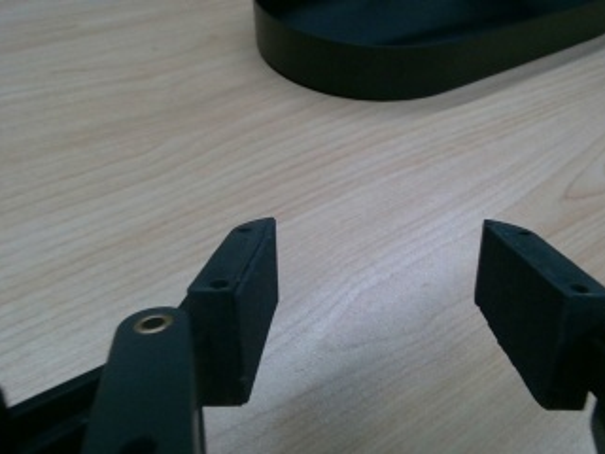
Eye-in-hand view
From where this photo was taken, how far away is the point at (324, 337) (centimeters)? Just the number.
13.6
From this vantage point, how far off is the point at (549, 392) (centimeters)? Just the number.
7.0
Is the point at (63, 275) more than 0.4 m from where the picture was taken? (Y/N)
N
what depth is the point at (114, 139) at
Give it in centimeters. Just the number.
20.7
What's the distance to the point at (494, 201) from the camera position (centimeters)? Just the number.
17.3
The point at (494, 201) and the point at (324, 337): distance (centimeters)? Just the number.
9.8
